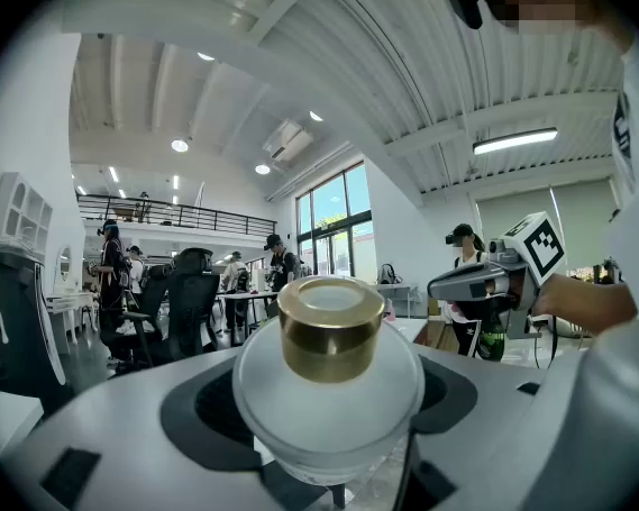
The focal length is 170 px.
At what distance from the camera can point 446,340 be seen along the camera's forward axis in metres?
1.931

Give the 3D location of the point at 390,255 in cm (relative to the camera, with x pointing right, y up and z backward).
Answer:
(161.5, 0.7, -366.8)

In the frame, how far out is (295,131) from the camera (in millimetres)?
4229

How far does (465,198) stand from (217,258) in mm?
7307

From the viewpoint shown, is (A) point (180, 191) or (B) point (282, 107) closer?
(B) point (282, 107)

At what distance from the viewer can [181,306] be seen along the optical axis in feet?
2.814

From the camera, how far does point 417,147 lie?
5.509 ft

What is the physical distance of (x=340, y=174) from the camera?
522.4 cm

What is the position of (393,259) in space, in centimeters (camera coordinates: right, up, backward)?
(166.9, -9.5, -360.0)

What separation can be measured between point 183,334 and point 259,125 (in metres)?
5.598

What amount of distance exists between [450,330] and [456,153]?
9.268 feet

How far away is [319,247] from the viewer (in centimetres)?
569.7

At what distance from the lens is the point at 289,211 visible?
6.465 metres

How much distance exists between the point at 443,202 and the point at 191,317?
4.248 m

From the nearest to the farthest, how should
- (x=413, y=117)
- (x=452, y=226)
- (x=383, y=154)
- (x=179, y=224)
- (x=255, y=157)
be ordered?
(x=413, y=117) → (x=383, y=154) → (x=452, y=226) → (x=179, y=224) → (x=255, y=157)

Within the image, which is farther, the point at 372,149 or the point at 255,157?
the point at 255,157

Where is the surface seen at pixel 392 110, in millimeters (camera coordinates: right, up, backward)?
(747, 1549, -1390)

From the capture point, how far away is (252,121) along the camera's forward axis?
13.323 feet

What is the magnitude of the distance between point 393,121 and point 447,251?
2.621 meters

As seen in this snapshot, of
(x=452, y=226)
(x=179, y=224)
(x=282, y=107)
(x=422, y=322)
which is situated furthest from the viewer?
(x=179, y=224)

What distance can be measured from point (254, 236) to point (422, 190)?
5.691 meters

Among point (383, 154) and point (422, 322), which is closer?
point (422, 322)

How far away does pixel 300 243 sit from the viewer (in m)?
6.279
